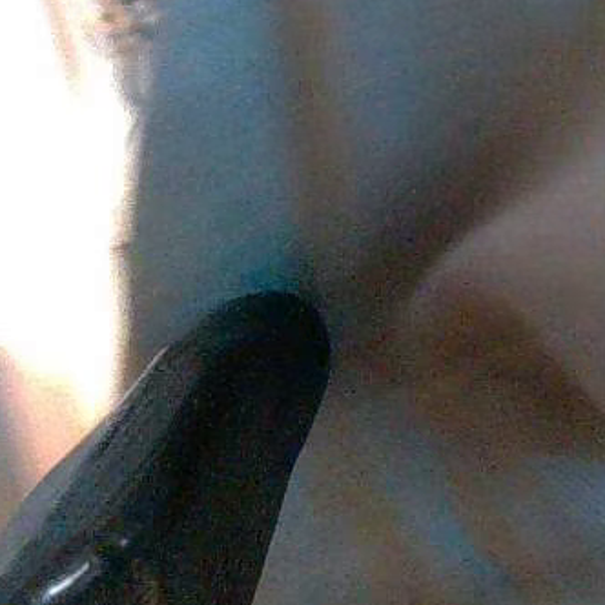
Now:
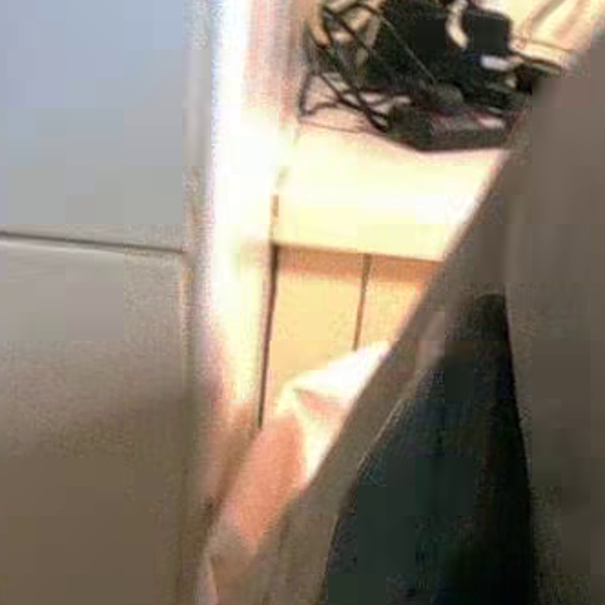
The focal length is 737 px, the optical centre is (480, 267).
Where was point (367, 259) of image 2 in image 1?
hidden
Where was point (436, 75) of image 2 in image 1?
hidden
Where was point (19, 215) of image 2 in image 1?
out of view
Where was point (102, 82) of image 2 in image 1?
out of view
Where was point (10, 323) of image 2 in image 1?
out of view
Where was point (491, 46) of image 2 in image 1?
out of view
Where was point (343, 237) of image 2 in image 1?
hidden
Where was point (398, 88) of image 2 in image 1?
hidden
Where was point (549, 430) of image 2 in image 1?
moved
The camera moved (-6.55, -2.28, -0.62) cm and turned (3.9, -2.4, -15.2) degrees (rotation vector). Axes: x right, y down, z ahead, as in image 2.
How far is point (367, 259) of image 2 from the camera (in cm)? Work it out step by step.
Same point in image 1: hidden, so can't triangulate
Estimated depth ≈ 50.3 cm
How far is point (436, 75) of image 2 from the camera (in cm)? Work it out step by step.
Same point in image 1: hidden, so can't triangulate
Estimated depth ≈ 75.0 cm
